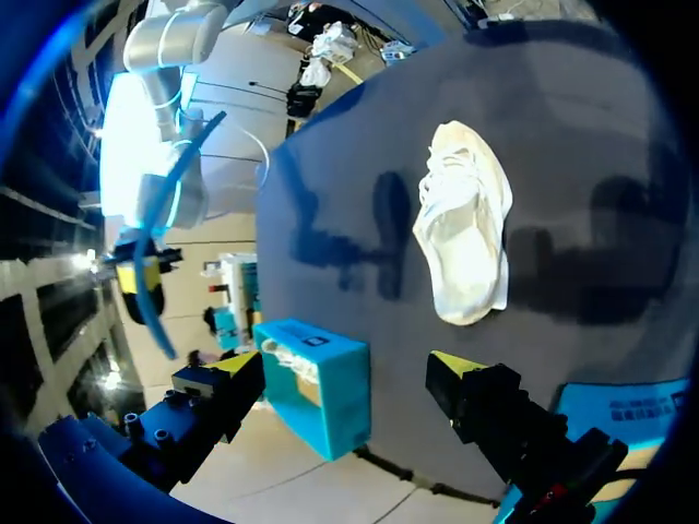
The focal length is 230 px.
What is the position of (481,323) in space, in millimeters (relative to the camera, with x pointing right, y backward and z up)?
(206, -306, -86)

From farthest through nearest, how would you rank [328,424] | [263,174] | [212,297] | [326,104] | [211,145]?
[212,297] → [326,104] → [211,145] → [263,174] → [328,424]

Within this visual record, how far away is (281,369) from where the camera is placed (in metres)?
0.72

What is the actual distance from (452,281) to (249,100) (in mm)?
2542

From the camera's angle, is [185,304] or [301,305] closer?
[301,305]

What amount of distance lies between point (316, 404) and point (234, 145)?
2.20m

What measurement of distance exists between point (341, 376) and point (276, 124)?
2448 millimetres

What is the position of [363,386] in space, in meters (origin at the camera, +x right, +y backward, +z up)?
(0.037, -0.482, -0.275)

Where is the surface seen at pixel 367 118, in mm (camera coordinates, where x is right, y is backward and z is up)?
(47, -449, 342)

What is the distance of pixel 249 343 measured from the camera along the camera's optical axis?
5.869 feet

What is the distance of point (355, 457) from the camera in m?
1.59

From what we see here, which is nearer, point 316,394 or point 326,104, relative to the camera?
point 316,394

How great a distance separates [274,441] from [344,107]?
257.4 centimetres

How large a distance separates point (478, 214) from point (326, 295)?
455 mm

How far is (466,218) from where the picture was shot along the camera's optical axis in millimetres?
224

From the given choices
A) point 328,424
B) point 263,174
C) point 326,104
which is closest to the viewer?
point 328,424

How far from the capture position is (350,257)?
52.3 centimetres

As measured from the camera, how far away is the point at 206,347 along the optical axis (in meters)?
2.10

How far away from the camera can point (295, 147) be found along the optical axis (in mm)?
694

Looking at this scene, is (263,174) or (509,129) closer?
(509,129)

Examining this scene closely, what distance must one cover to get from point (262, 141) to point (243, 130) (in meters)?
0.25

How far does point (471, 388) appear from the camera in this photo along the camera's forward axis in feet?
0.20

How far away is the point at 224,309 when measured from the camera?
68.92 inches
